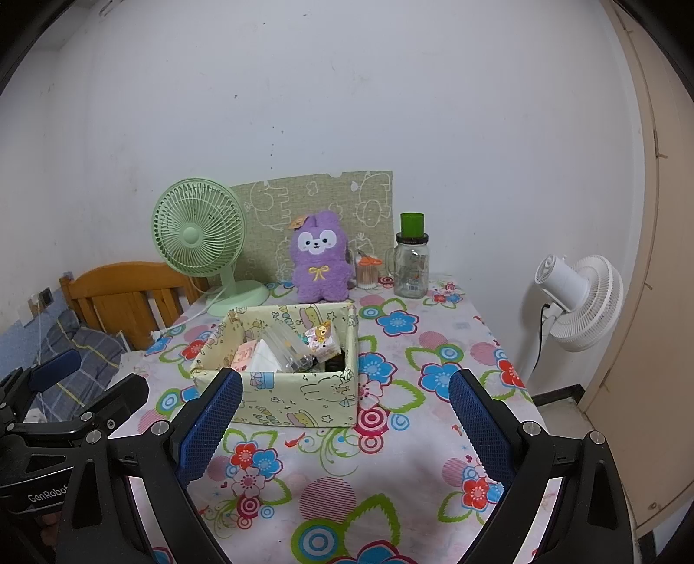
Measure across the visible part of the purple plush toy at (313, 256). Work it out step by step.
Physical size ≈ 12.3 cm
Endpoints: (292, 259), (345, 254)
Size in the image = √((345 − 292)² + (259 − 254)²) = 53 px
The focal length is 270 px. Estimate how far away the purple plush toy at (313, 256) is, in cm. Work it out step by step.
Depth = focal length × physical size / size in the image = 270 × 12.3 / 53 = 62.7 cm
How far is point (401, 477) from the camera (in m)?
0.234
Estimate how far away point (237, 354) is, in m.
0.374
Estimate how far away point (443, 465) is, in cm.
23.8
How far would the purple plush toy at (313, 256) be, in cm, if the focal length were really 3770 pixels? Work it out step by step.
Depth = focal length × physical size / size in the image = 3770 × 12.3 / 53 = 874.9 cm
